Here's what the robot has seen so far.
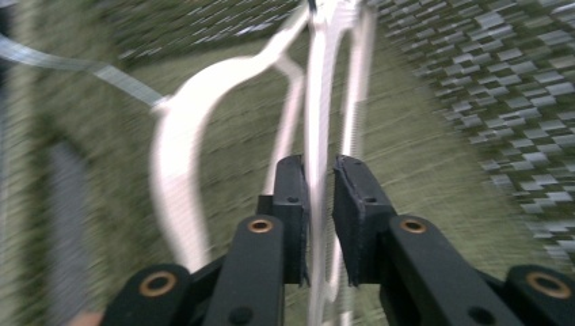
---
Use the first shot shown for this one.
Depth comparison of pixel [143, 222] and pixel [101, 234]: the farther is pixel [143, 222].
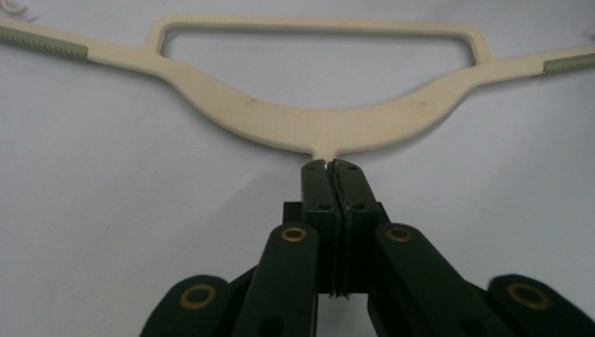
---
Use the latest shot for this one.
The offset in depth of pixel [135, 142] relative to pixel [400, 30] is -1.0 in.
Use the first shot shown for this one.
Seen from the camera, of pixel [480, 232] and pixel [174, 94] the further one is pixel [174, 94].
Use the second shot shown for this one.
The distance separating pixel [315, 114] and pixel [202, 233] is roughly 2.4 in.
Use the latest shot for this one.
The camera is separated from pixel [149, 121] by 5.0 in.
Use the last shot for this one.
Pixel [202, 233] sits 4.4 in from the camera.
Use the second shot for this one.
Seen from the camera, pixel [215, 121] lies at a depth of 4.9 in.
